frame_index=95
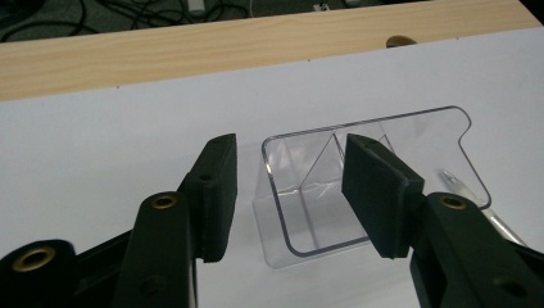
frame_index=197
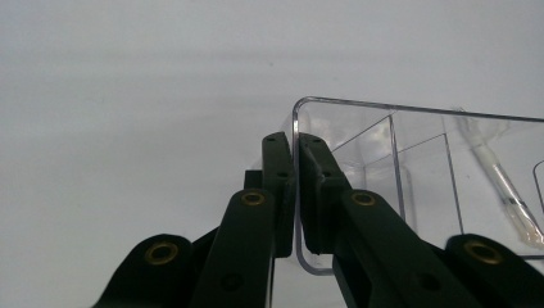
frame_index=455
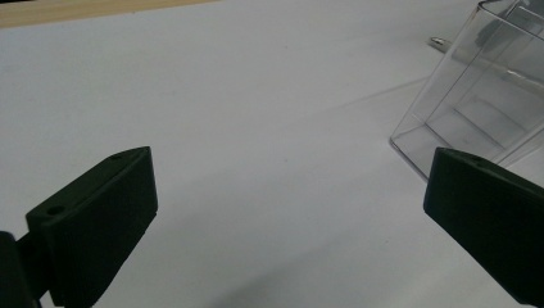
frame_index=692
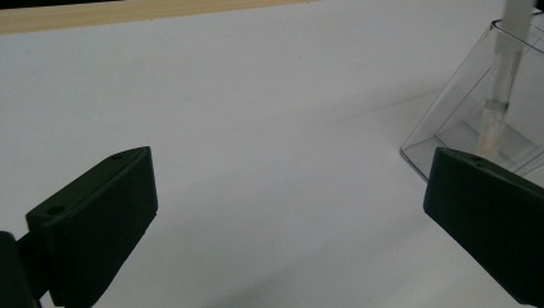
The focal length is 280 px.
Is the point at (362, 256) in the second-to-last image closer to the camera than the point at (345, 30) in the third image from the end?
yes
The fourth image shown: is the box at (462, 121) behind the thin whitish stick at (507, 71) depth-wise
yes
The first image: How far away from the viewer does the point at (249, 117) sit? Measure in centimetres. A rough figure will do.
26 centimeters
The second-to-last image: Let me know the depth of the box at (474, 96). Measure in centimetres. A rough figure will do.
15 centimeters
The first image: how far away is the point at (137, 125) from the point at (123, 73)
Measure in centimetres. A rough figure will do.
8 centimeters
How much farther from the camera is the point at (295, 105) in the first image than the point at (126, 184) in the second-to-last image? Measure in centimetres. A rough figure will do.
20 centimeters
